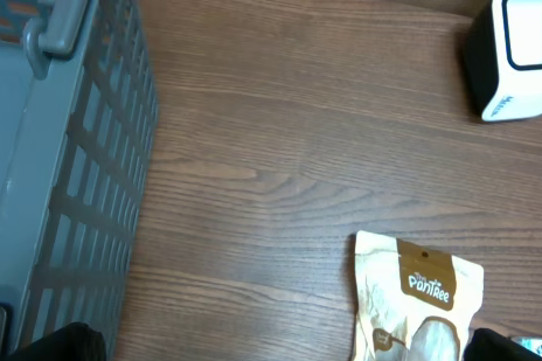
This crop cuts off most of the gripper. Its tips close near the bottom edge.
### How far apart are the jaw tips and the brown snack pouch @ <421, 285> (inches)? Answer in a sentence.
The brown snack pouch @ <421, 285> is located 12.2 in from the end effector's fingertips.

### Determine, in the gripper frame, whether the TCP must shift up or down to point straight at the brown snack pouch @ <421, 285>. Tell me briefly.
Move the gripper down.

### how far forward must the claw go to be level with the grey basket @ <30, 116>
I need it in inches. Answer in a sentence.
To be level with the grey basket @ <30, 116>, the gripper must still advance 3.4 in.

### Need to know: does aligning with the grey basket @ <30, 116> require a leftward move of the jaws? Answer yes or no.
yes

